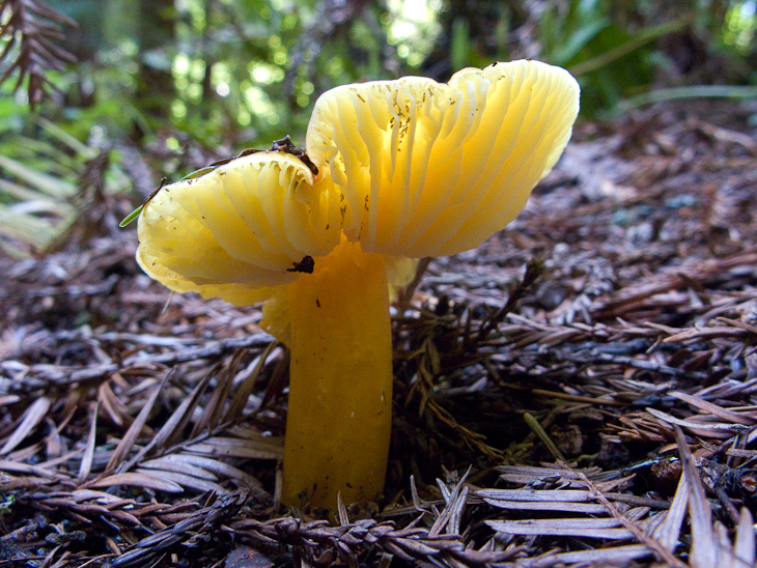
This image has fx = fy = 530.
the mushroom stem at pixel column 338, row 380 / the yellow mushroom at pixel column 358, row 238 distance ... 22 mm
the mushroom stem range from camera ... 81 mm
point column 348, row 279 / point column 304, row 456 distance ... 28 mm
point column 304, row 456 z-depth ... 80 mm
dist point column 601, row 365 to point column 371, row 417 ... 41 mm
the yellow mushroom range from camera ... 76 mm
